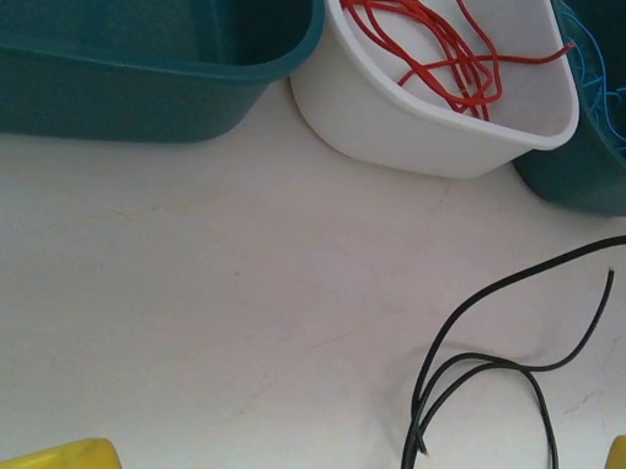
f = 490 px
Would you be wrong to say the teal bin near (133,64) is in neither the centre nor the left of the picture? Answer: yes
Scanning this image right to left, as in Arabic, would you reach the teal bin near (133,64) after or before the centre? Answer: after
